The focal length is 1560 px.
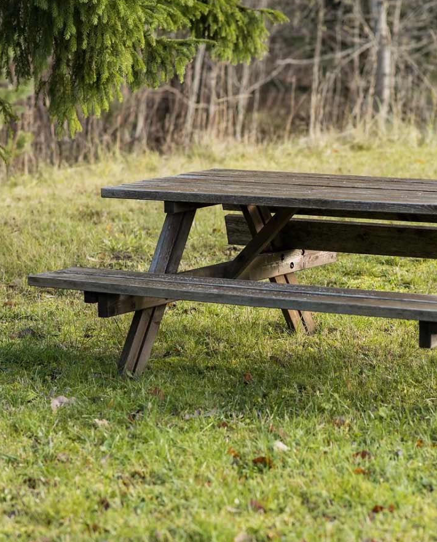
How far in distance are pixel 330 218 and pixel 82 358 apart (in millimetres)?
7886

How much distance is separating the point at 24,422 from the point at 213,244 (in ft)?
22.5

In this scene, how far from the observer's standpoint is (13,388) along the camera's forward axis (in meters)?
7.36

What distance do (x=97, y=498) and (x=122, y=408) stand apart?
59.6 inches

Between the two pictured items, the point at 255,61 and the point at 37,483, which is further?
the point at 255,61

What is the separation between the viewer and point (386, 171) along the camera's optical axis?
1759 centimetres

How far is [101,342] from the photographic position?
8.81 meters

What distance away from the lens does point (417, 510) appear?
16.4 ft

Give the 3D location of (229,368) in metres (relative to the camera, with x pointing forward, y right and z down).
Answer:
(7.93, 0.06, 0.49)

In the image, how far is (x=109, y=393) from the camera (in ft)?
23.3

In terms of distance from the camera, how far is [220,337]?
8938 millimetres

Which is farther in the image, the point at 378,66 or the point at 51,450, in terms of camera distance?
the point at 378,66

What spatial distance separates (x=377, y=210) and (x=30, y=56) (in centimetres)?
587

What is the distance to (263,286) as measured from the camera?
686 centimetres

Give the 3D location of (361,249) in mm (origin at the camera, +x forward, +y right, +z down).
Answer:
(8641, 788, -119)

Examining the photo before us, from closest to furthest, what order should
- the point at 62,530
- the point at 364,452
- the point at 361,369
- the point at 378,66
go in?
the point at 62,530 < the point at 364,452 < the point at 361,369 < the point at 378,66

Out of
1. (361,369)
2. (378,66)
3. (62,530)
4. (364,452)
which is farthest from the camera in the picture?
(378,66)

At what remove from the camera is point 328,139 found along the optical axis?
21.5 m

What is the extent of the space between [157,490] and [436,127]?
17.6 m

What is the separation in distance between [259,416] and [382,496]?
149cm

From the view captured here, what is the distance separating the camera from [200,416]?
21.5 ft

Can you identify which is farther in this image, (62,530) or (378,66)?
(378,66)

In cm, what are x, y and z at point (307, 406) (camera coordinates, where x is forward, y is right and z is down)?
(663, 38, 58)
